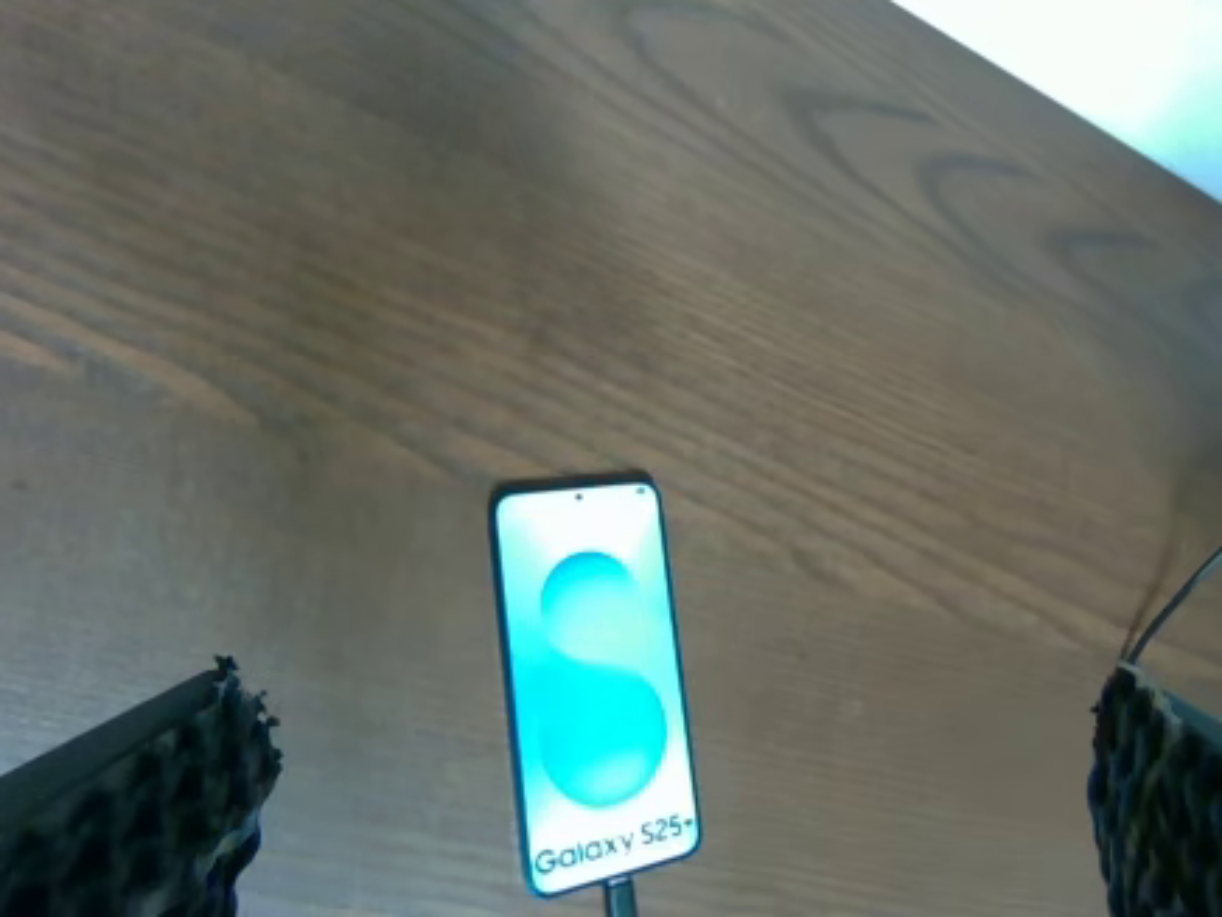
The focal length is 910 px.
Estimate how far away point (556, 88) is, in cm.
42.6
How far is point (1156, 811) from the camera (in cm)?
8.9
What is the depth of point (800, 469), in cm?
44.7
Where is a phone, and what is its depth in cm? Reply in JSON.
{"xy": [587, 621], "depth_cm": 37.3}
